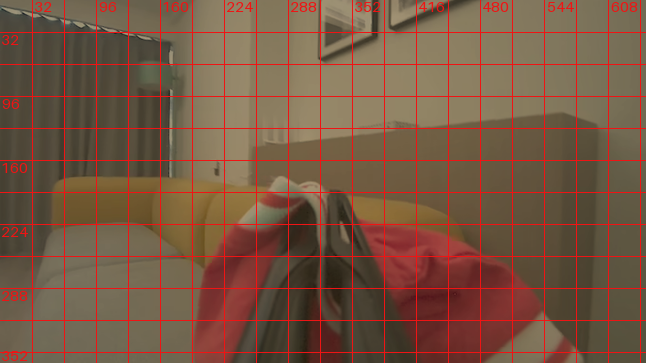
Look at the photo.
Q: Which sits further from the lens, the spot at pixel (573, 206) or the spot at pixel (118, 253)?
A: The spot at pixel (118, 253).
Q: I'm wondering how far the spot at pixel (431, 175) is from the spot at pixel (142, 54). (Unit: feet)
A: ~11.2 feet.
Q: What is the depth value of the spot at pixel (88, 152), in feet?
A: ~10.1 feet.
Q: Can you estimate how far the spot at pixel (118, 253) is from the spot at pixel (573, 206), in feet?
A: ~5.6 feet.
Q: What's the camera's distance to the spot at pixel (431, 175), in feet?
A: ~3.1 feet.
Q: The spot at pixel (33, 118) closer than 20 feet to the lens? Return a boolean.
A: True
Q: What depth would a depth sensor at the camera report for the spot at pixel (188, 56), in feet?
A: ~9.6 feet.
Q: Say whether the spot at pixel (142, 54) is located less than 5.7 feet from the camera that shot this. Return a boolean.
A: False
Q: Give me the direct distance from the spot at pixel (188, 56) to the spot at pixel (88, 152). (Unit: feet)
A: ~4.4 feet.
